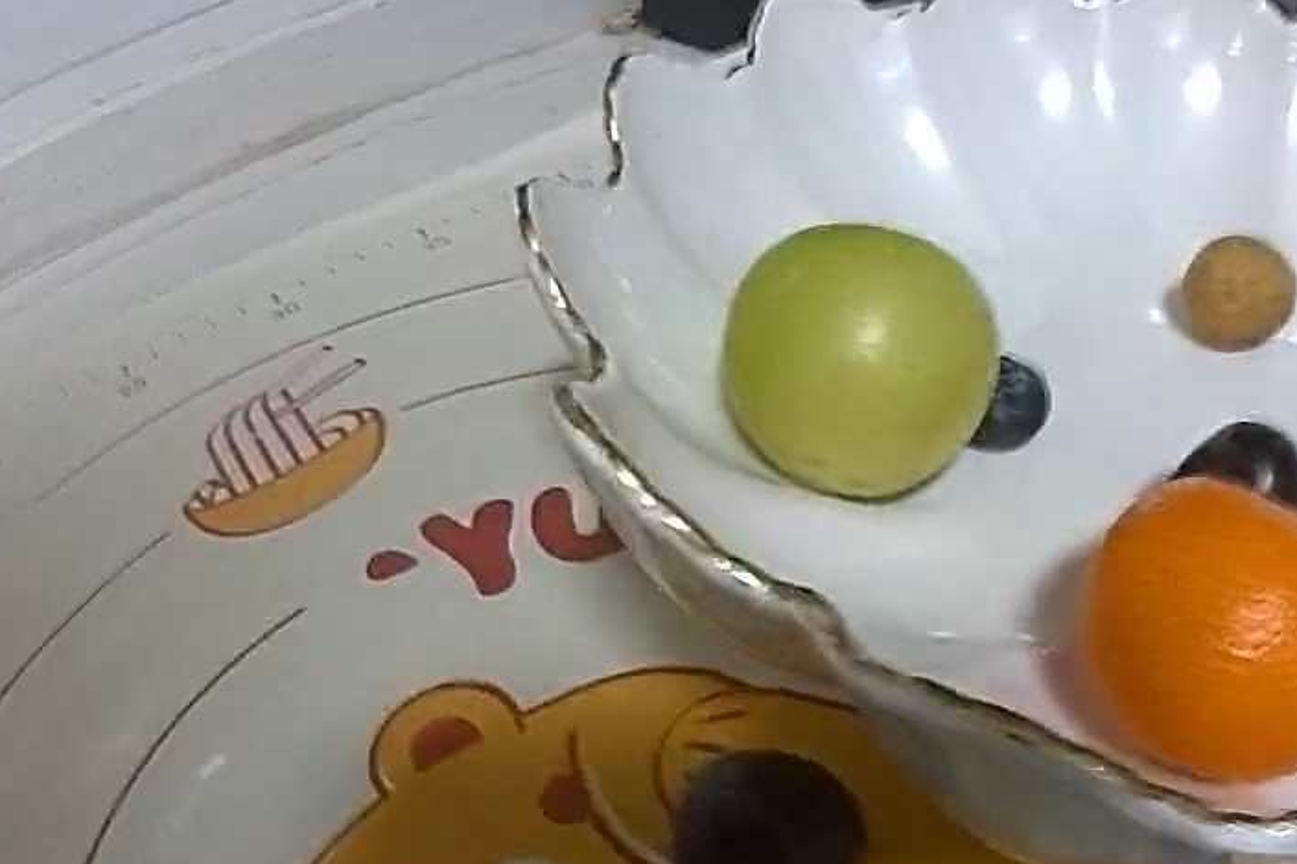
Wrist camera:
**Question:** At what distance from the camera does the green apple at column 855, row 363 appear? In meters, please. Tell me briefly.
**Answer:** Measured from the camera, the green apple at column 855, row 363 is 0.185m away.

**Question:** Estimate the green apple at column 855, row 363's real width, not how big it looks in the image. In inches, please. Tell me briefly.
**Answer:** Measured across, the green apple at column 855, row 363 comes to 1.9in.

